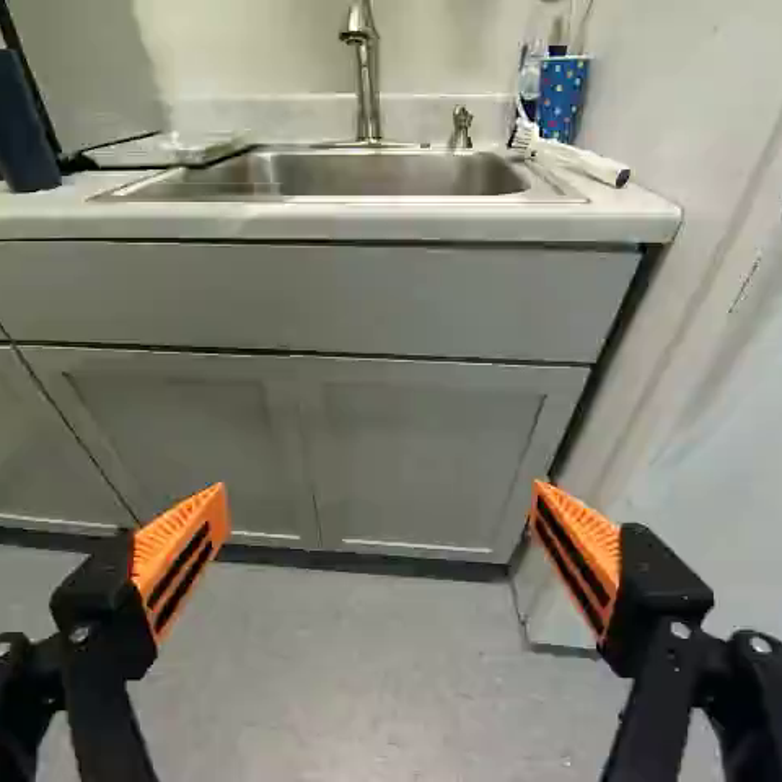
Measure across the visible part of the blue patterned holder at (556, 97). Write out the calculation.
Physical span ≈ 7.7 cm
Opposite edges: (539, 95), (581, 100)
Apparent span = √((581 - 539)² + (100 - 95)²) = 42 px
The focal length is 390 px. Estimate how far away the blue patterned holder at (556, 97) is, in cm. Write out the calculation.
Distance from the camera = focal length × physical span / apparent span = 390 × 7.7 / 42 = 71.5 cm
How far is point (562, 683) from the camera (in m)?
0.772
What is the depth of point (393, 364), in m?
0.561
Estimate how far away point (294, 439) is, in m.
0.667
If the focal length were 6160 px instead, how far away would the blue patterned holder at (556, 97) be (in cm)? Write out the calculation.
Distance from the camera = focal length × physical span / apparent span = 6160 × 7.7 / 42 = 1129.3 cm
